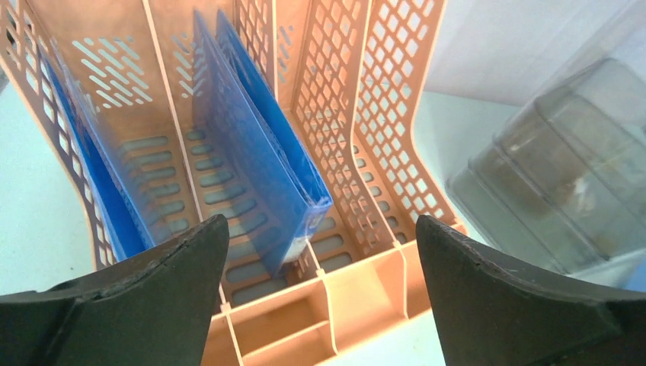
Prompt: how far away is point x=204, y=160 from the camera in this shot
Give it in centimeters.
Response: 40.4 centimeters

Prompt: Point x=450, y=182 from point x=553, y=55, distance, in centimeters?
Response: 30.4 centimeters

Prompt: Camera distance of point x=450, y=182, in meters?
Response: 0.465 meters

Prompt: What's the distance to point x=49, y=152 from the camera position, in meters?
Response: 0.367 meters

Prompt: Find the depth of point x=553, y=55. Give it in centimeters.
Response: 54.2 centimeters

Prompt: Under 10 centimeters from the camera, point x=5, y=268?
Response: No

